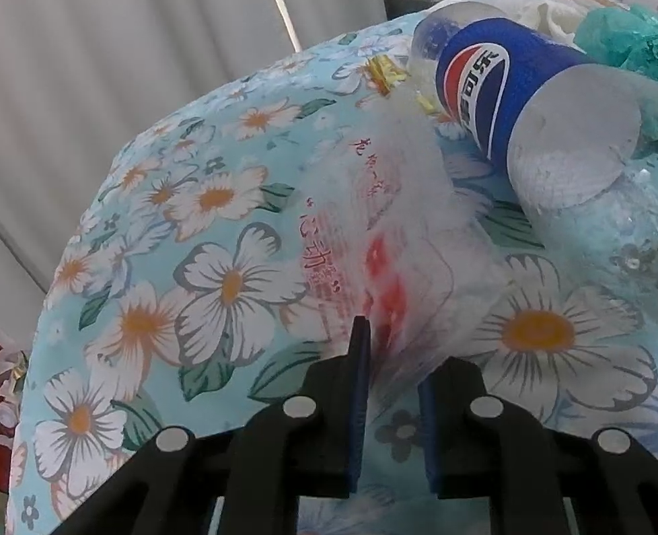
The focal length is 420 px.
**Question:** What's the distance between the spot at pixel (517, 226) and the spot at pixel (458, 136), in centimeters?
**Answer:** 7.5 centimetres.

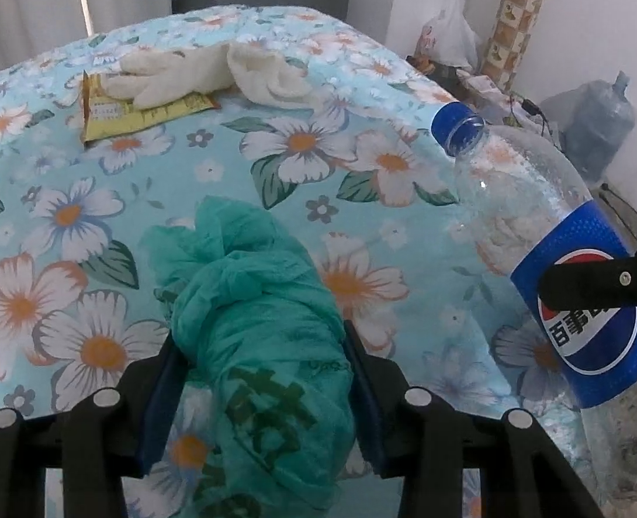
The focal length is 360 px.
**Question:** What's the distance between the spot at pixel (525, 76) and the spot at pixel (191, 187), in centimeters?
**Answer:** 169.2 centimetres.

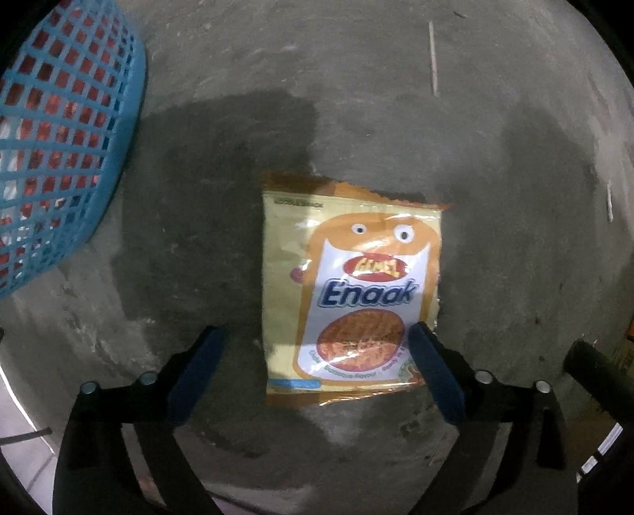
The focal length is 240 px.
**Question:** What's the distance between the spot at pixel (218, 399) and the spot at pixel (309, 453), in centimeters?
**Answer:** 6.5 centimetres.

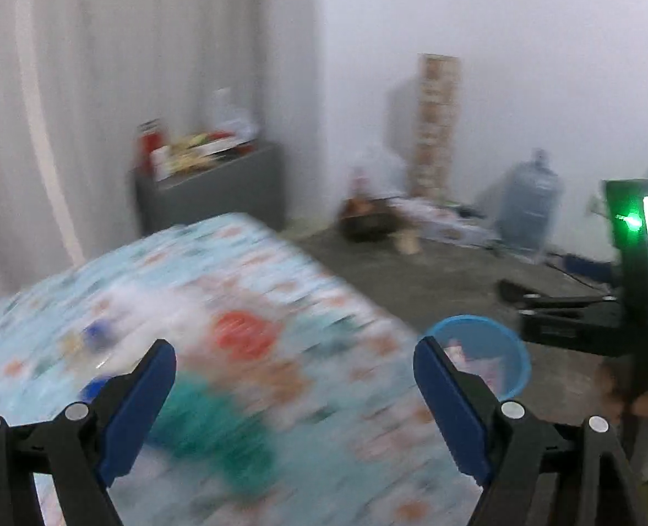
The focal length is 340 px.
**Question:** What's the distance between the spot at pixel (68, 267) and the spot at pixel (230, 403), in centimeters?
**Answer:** 107.1 centimetres.

